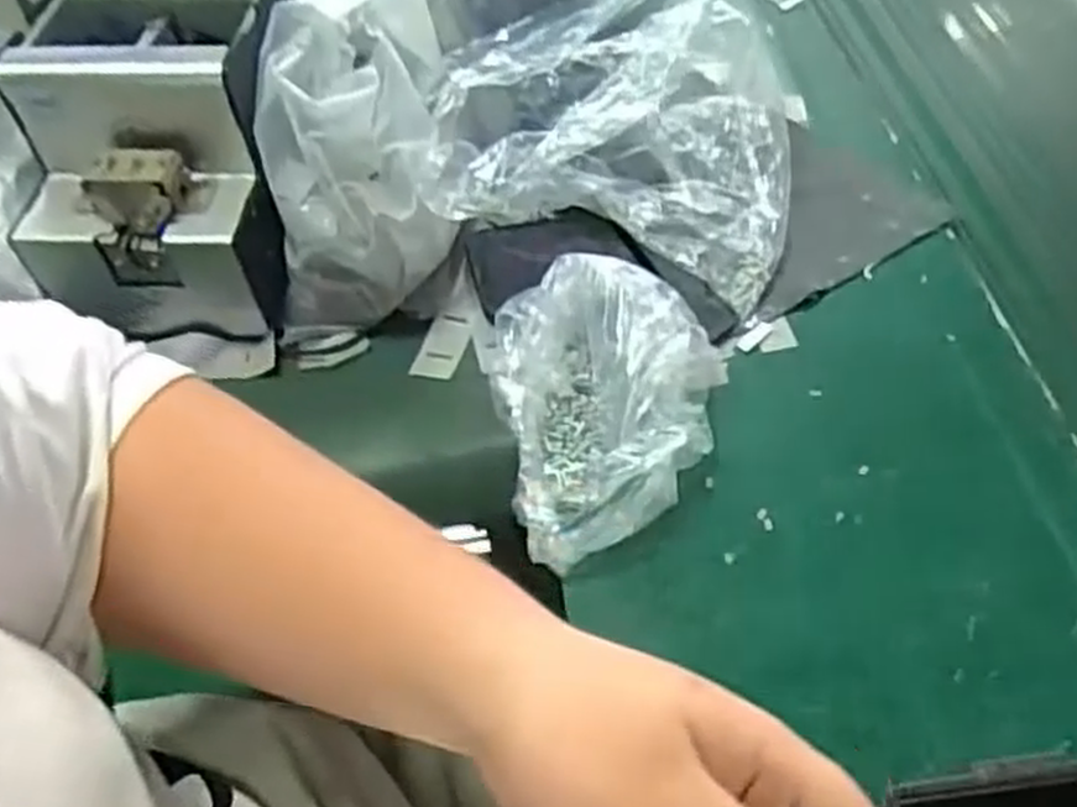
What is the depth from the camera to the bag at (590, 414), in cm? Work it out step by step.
Edge pixels: (566, 255), (566, 576)
Actual size across the line of sight ≈ 16.9 cm
Size in pixels = 576 - 255 = 321 px
Focal length ≈ 980 px
Depth = focal length × actual size / size in pixels = 980 × 16.9 / 321 = 51.6 cm
